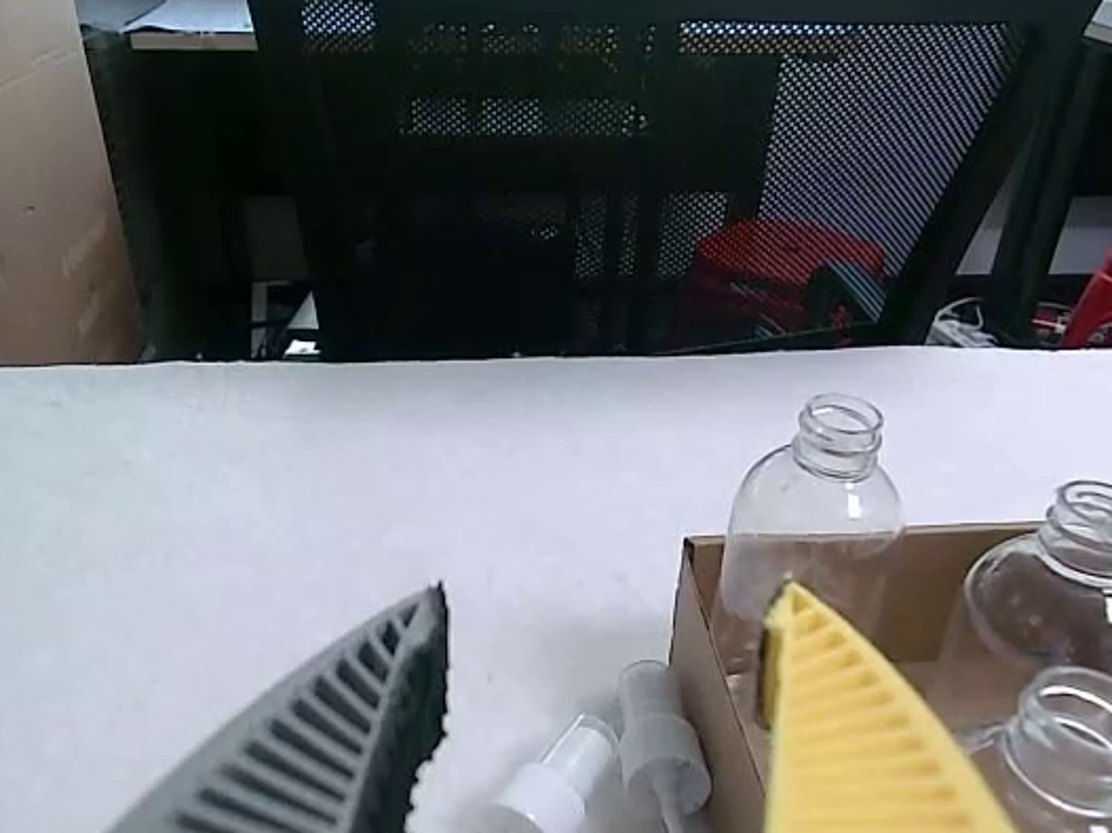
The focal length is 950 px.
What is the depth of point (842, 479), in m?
0.237
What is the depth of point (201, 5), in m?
1.761
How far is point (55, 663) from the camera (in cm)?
32.3
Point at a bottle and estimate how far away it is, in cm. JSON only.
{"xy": [813, 524], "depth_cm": 24.3}
